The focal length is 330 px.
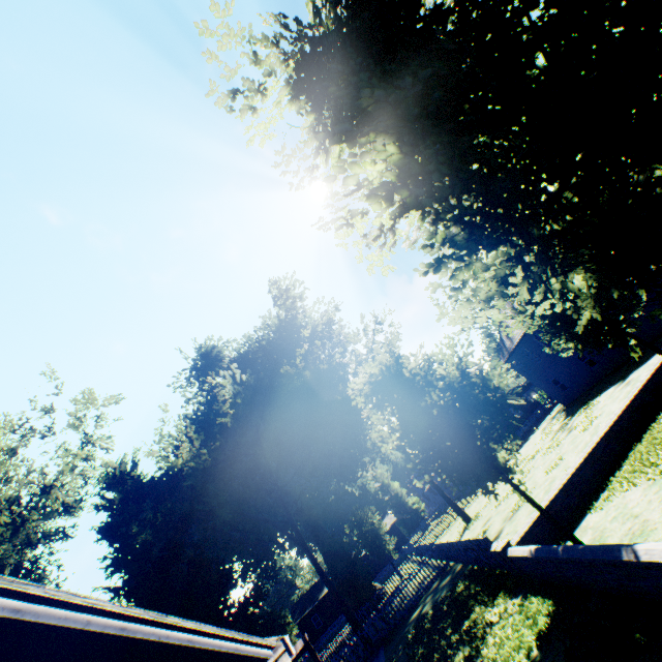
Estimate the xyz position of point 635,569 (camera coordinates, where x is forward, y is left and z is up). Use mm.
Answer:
(5148, -4738, -3708)

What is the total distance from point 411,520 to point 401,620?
48.0 metres

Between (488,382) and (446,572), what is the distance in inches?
627

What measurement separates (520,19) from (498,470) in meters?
10.2

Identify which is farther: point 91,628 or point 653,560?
point 653,560

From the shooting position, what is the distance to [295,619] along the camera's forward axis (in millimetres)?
49000

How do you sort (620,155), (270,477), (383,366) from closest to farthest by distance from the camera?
1. (620,155)
2. (383,366)
3. (270,477)

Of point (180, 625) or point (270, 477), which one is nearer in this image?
point (180, 625)

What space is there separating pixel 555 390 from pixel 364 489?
49.5 meters

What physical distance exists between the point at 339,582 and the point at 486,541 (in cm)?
1661

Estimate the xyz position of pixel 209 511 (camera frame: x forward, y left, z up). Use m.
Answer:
(22.72, 8.34, -12.39)

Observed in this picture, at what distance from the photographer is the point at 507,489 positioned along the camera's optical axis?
78.5ft

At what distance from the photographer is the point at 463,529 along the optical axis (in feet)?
84.7

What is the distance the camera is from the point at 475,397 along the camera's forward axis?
957 centimetres

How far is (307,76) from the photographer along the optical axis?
434cm

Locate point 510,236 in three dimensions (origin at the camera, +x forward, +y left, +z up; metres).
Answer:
(2.91, -1.58, 0.83)

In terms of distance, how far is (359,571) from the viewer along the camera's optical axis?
23.2 m

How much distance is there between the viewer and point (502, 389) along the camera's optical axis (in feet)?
31.0

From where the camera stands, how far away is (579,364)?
28984mm

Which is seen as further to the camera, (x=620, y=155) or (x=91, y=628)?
(x=91, y=628)

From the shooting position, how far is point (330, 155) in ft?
16.1

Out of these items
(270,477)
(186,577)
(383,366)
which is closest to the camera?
(383,366)

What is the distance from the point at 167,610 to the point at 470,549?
25.5 meters
